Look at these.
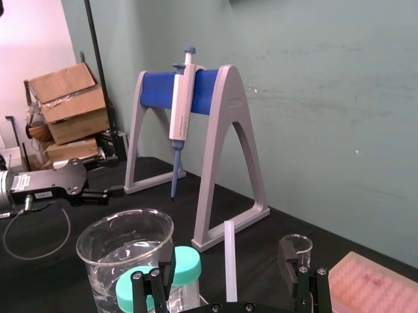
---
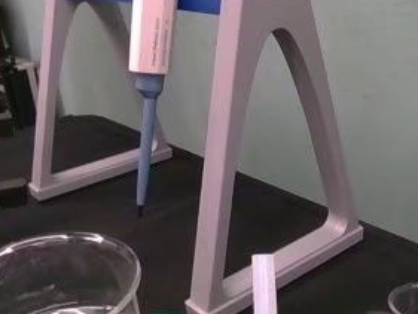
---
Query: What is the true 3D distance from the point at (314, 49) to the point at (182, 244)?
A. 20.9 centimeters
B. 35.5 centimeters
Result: A
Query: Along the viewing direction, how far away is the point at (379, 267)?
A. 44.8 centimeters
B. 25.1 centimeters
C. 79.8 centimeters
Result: A
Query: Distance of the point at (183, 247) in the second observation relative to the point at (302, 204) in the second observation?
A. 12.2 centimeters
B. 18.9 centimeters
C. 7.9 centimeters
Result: A
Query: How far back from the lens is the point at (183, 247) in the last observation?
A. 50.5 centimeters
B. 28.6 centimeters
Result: A
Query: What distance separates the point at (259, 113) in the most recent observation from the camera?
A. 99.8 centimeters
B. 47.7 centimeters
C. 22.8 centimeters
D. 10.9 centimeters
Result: A
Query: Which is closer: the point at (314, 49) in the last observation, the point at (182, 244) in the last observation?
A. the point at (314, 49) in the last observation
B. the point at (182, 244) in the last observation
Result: A
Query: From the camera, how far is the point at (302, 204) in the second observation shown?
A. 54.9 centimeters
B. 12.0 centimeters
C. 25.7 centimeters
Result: A
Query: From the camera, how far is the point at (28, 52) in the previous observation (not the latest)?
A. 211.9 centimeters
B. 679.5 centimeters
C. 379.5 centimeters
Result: A
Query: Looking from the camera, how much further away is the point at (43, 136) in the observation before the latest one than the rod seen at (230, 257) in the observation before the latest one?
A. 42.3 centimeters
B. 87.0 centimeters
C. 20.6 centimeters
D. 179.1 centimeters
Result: D
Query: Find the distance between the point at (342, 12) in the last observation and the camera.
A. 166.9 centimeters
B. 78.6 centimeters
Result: B
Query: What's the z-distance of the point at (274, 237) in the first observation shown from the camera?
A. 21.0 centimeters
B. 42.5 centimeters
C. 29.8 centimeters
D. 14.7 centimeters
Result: B
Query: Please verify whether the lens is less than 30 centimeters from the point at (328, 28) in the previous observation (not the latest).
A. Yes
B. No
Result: B
